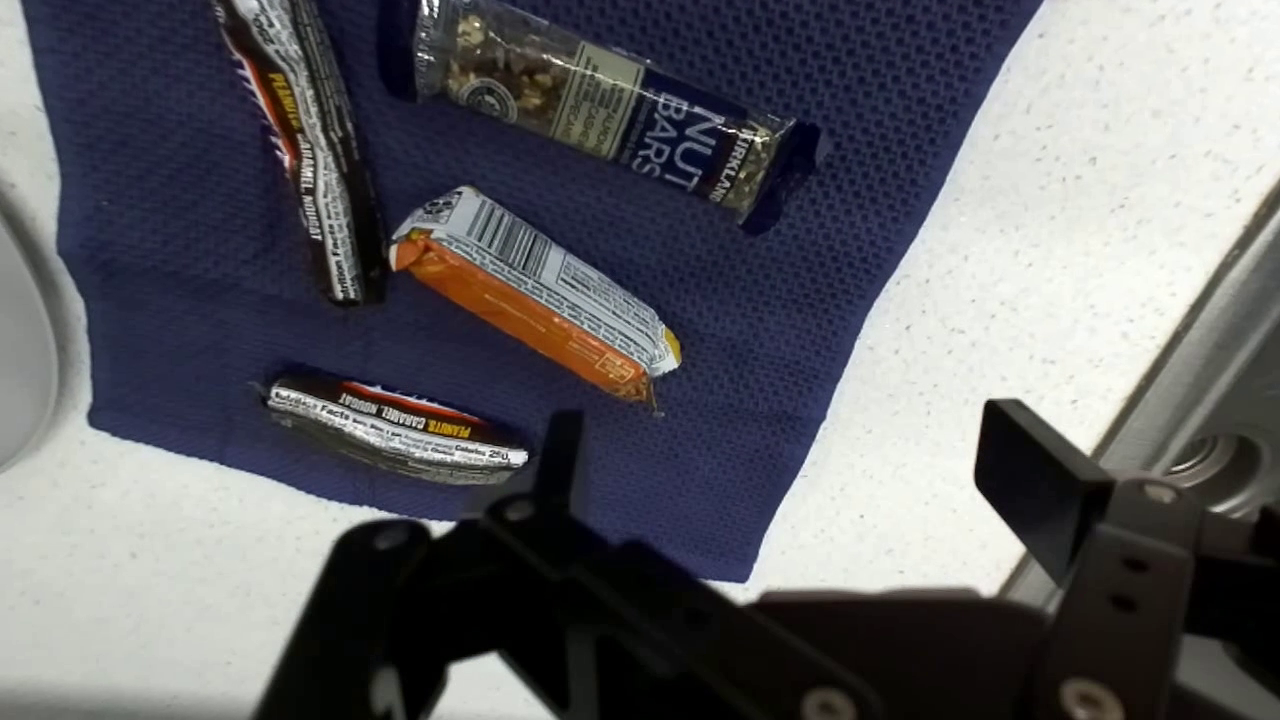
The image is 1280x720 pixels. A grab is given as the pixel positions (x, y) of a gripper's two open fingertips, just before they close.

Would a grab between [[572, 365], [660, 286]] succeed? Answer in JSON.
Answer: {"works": true}

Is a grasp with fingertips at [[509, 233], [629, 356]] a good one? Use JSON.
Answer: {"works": false, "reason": "too_narrow"}

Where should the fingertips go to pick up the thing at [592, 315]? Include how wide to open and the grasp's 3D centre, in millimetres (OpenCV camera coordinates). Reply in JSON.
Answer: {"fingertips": [[513, 346], [592, 211]], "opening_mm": 73, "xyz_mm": [-39, -28, 297]}

